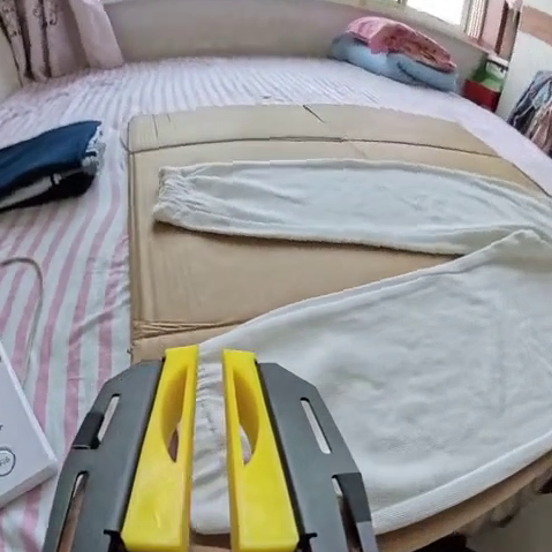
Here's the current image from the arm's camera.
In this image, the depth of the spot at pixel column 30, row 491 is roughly 0.197m.
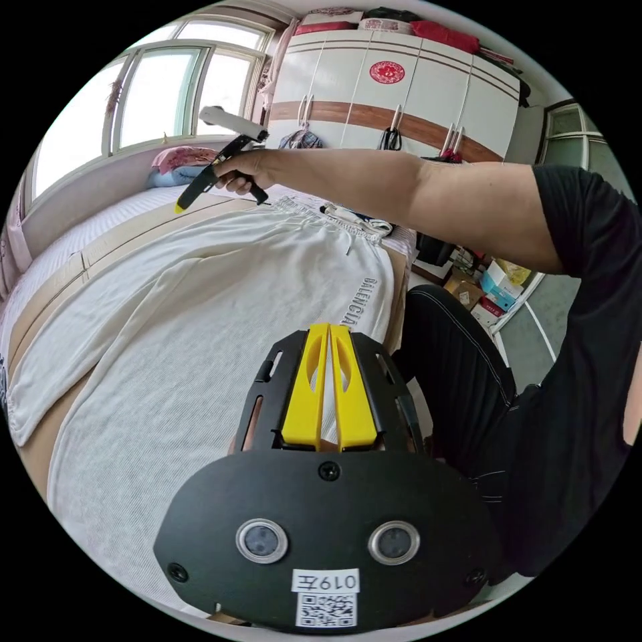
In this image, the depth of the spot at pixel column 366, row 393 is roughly 0.079m.
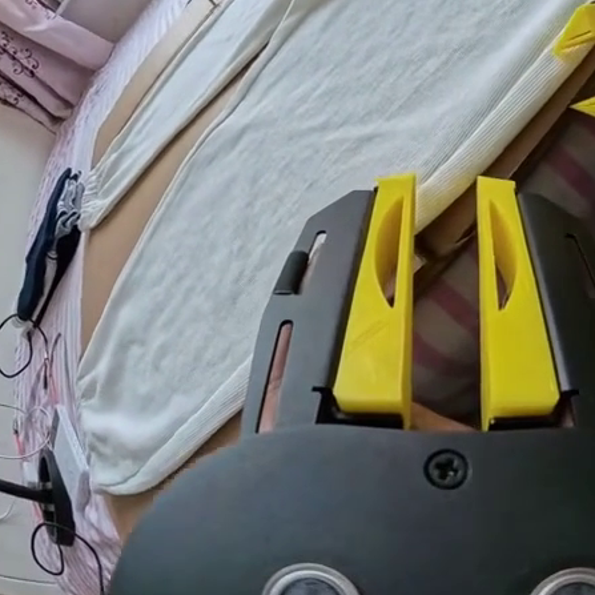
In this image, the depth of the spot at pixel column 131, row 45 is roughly 1.401m.
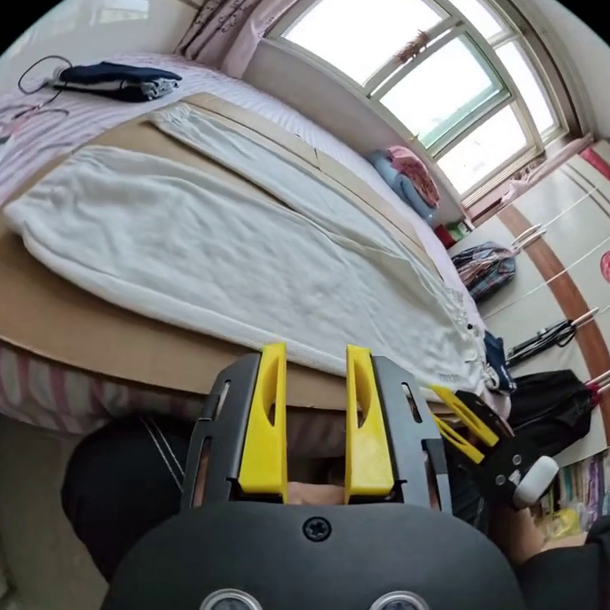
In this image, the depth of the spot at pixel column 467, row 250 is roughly 2.290m.
